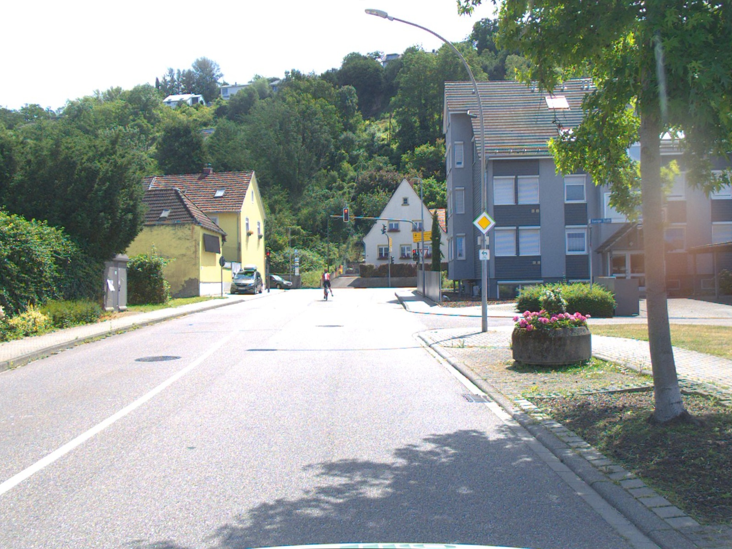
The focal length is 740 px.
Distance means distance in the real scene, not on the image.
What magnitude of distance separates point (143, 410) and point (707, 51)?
6.62 meters

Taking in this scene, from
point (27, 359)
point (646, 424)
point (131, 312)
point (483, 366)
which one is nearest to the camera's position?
point (646, 424)

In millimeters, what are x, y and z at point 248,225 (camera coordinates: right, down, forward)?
(-9835, -3925, 61495)

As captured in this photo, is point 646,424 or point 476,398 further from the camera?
point 476,398

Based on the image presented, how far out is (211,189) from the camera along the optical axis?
61.7 m

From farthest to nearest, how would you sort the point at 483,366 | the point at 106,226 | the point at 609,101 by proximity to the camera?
1. the point at 106,226
2. the point at 483,366
3. the point at 609,101

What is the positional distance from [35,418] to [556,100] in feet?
21.8

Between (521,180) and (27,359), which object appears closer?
(27,359)

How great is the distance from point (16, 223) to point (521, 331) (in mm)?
14035

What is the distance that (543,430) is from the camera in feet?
23.5

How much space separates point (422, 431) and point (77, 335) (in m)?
15.1

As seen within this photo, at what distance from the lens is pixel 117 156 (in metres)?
26.5

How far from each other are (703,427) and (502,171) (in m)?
34.4

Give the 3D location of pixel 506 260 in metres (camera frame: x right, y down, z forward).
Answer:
(7.53, -0.71, 39.79)

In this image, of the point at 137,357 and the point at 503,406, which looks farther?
the point at 137,357

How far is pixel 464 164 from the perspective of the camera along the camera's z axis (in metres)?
44.3

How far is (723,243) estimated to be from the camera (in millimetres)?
32516

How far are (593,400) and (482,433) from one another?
1.95 m

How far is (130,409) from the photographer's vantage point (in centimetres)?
853

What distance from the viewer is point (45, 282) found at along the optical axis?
21.1m

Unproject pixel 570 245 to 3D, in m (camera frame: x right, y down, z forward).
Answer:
(11.00, -1.48, 39.75)

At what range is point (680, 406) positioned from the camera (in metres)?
7.45

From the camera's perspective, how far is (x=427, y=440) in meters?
6.84
